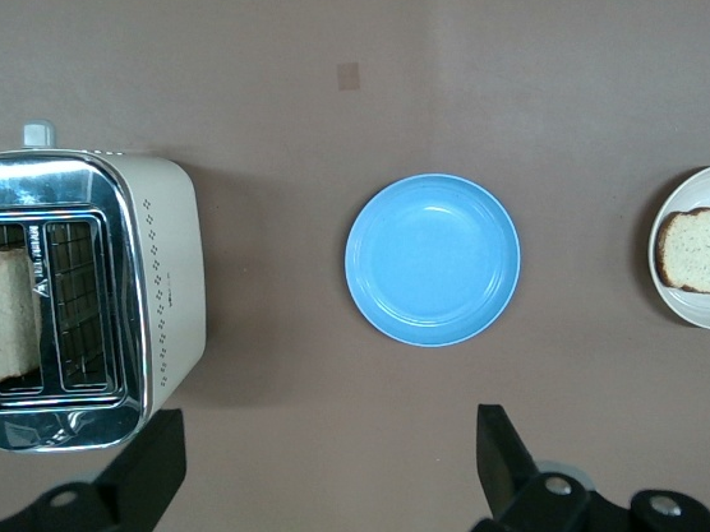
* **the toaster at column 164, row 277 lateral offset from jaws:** left by 16.9 cm
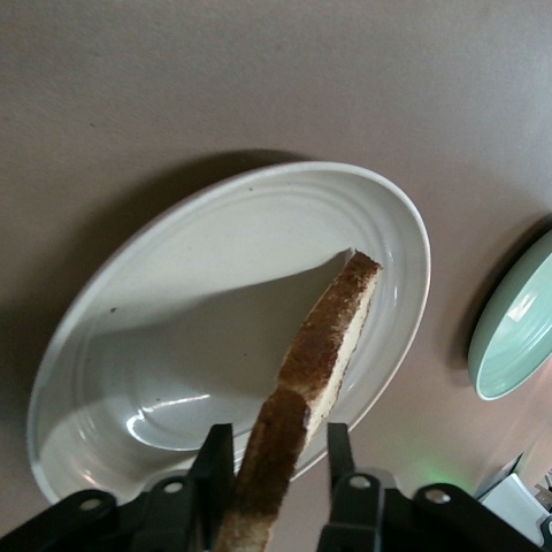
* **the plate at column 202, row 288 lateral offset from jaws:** left by 3.3 cm
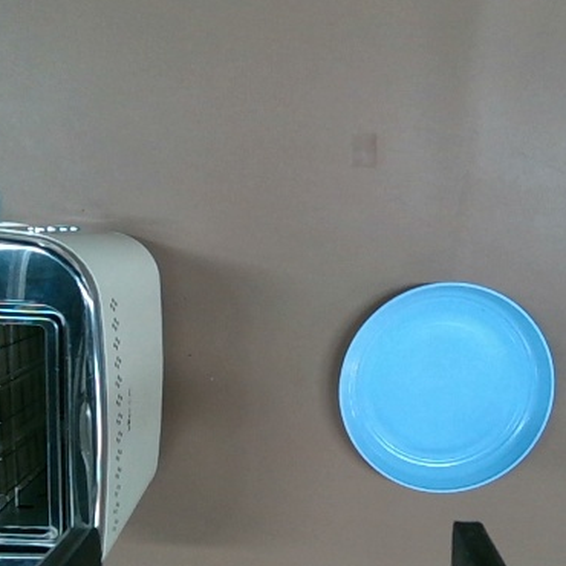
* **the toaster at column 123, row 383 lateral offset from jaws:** left by 12.6 cm
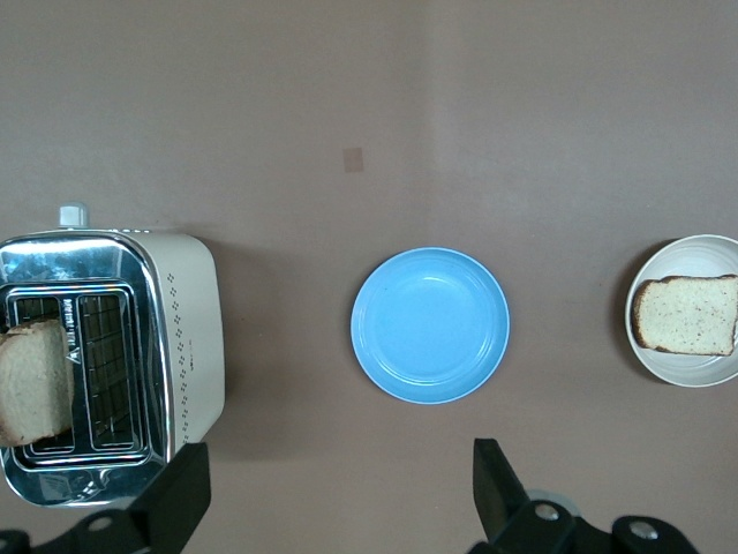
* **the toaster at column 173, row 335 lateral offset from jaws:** left by 17.4 cm
